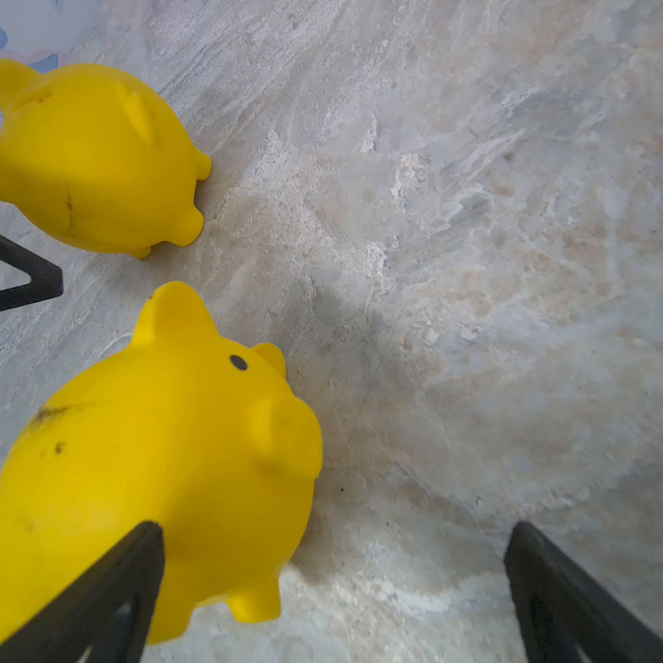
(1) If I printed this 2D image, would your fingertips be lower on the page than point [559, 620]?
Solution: no
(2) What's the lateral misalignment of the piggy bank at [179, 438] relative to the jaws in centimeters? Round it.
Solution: 5 cm to the left
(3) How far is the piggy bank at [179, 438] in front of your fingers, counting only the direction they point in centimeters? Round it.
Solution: 2 cm
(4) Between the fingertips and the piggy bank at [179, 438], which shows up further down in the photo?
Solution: the fingertips
